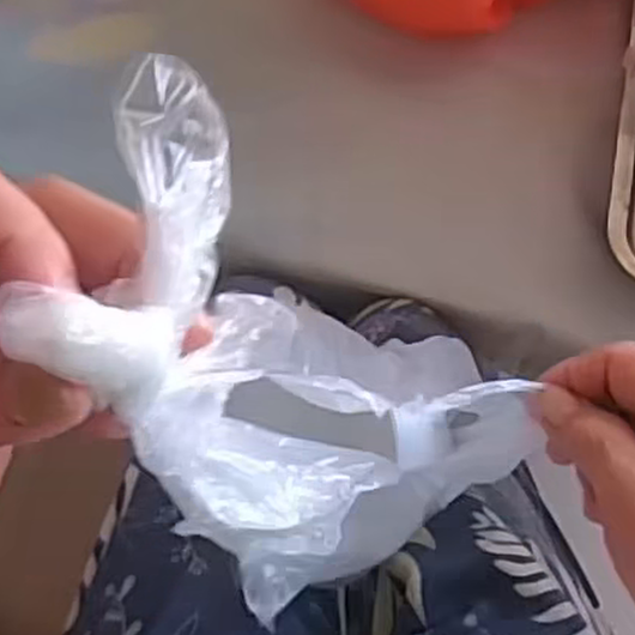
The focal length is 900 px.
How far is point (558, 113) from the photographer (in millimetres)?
631

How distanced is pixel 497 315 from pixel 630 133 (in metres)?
0.16

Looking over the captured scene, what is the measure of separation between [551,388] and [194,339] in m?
0.18

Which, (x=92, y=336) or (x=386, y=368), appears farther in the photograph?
(x=386, y=368)

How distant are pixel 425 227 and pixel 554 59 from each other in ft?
0.53

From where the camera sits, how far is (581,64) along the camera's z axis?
0.64 metres

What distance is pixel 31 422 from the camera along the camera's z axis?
19.4cm

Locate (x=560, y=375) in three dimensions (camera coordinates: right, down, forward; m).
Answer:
(0.096, 0.022, 0.352)

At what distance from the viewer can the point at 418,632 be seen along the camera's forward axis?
0.48 meters

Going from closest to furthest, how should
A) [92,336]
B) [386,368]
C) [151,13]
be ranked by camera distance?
[92,336], [386,368], [151,13]

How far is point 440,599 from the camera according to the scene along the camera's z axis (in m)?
0.48

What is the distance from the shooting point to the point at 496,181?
24.68 inches

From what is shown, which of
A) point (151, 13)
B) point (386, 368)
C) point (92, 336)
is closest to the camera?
point (92, 336)

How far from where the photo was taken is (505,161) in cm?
62.9

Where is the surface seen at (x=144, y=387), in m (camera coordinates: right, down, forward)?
(-0.037, 0.015, 0.200)

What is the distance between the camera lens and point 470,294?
0.62 meters

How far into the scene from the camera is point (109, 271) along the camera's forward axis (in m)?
0.22

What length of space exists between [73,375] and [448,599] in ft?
1.13

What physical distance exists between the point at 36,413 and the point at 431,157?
47.7 cm

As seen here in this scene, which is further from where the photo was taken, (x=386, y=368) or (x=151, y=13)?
(x=151, y=13)

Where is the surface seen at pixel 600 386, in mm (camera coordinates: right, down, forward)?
(109, 26, 341)

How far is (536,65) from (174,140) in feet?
1.60
